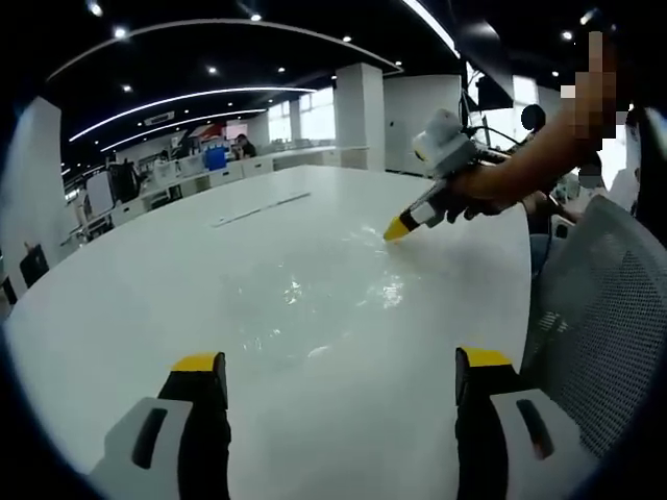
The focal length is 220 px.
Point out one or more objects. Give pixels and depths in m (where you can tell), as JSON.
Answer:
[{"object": "white table", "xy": [155, 302], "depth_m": 0.227}, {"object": "clear bag", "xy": [344, 297]}]

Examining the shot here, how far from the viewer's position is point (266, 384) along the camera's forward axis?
0.148 m

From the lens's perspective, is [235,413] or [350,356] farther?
[350,356]

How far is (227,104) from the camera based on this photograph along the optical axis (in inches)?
189.17

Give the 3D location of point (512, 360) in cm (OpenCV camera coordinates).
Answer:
(16.2, 10.2, 13.9)

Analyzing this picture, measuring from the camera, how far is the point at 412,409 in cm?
12.4

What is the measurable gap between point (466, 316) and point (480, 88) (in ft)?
5.878

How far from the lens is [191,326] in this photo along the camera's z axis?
19.8cm

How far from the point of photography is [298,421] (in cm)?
12.1

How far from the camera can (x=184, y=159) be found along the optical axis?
175.3 centimetres

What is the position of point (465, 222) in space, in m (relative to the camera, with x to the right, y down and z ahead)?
(0.275, -0.064, 0.422)

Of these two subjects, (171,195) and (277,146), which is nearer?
(171,195)

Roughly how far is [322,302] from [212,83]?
564.0 centimetres

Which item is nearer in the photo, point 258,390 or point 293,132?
point 258,390

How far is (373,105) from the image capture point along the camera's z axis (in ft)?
11.424

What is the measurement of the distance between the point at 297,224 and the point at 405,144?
4.658 meters

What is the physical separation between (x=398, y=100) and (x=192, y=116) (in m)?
5.477

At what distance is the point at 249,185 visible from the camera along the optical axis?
33.22 inches
